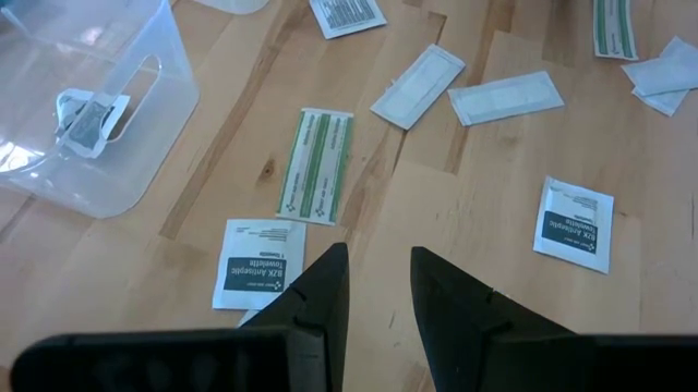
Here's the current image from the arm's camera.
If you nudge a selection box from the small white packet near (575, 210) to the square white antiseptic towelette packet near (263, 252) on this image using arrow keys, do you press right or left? Left
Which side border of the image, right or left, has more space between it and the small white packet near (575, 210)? Left
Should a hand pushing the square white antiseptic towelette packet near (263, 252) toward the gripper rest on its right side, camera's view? No
